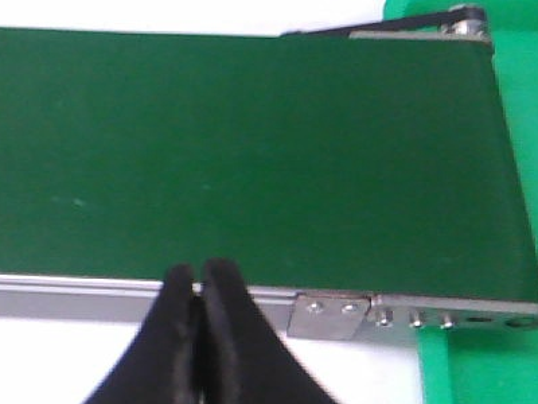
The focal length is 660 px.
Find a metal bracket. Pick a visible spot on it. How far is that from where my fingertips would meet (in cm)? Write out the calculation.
Where the fingertips would meet: pixel (213, 316), depth ≈ 11.7 cm
Metal bracket: pixel (322, 317), depth ≈ 31.7 cm
Forward = object depth − fingertip depth = 31.7 − 11.7 = 20.0 cm
Right of the fingertips ≈ 5.7 cm
Down from the fingertips ≈ 5.5 cm
Total distance = √(forward² + right² + down²) = √(20.0² + 5.7² + 5.5²) = 21.5 cm
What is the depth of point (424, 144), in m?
0.34
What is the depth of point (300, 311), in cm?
31.5
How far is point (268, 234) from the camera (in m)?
0.31
